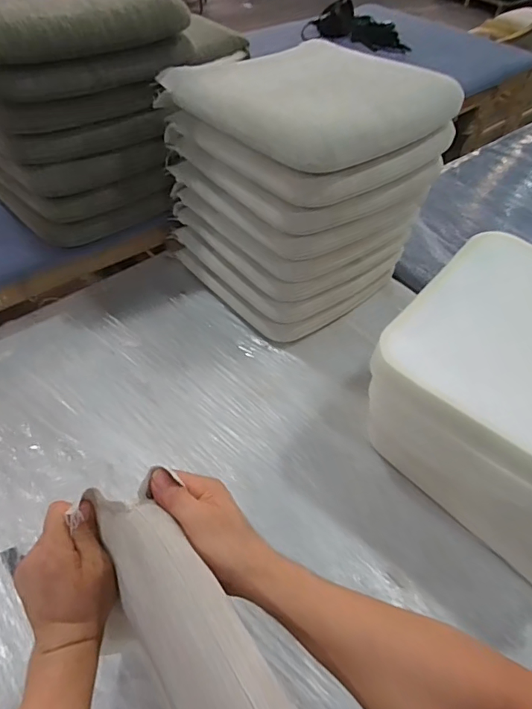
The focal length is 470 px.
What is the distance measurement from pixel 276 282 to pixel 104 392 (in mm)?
431

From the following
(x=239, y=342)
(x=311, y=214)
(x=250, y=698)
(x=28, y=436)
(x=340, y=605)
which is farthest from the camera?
(x=239, y=342)

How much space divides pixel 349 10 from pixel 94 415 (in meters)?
2.200

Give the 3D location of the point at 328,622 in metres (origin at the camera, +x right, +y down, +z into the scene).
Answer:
(0.051, 0.219, 0.385)

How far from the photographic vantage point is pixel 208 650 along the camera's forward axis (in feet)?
1.113

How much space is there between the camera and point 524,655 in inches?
28.43

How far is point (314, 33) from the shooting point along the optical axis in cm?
219.0

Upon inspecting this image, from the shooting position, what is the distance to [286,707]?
33.1cm

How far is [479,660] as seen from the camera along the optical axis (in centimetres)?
34.0

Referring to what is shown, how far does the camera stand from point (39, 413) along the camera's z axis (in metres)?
0.959

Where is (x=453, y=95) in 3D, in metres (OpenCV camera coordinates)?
(0.338, -0.467, 0.851)

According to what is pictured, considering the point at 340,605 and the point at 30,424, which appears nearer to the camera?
the point at 340,605

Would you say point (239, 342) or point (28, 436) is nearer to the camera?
point (28, 436)

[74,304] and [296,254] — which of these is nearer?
[296,254]

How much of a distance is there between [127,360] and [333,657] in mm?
801

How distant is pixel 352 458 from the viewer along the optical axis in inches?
36.78

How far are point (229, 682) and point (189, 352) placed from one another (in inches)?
31.79

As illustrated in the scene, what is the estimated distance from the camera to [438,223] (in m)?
1.441

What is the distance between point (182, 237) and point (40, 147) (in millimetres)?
380

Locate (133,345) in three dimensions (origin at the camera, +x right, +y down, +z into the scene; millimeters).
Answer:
(-305, -21, 1088)

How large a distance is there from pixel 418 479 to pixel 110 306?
82.9 cm

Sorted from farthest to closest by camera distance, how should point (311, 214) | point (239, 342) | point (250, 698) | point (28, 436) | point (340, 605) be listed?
point (239, 342) > point (28, 436) > point (311, 214) > point (340, 605) > point (250, 698)

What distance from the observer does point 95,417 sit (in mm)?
963
